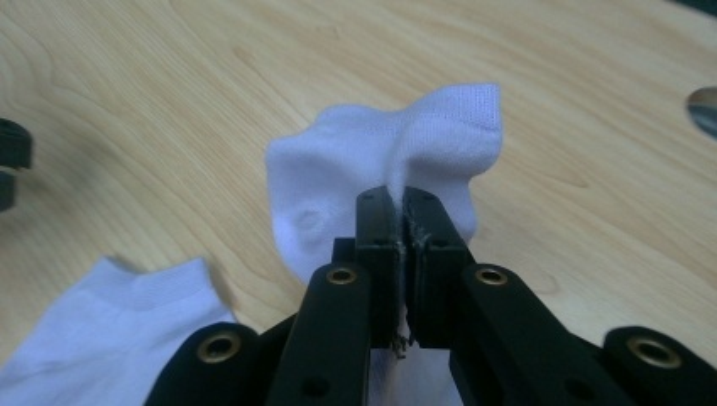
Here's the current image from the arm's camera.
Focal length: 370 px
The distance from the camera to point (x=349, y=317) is 6.1 centimeters.
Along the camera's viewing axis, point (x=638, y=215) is 19.5 centimeters out.
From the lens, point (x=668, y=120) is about 22.3 centimeters away.
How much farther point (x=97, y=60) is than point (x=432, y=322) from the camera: 18.5 centimeters.
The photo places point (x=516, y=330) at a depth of 5.7 centimeters.
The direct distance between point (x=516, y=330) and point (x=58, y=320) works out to 20.7 centimeters.
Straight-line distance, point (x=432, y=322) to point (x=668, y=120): 23.9 centimeters.
